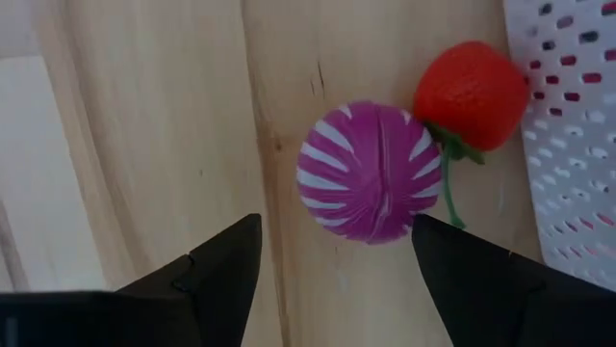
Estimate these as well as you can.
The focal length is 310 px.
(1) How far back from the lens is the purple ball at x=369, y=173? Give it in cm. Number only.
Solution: 11
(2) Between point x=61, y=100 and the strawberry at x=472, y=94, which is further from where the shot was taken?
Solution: point x=61, y=100
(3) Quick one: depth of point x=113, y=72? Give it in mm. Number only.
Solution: 143
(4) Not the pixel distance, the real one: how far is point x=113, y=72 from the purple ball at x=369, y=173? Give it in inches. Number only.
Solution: 5
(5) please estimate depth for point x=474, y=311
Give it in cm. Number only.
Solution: 7
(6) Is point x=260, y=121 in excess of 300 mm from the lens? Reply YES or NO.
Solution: NO
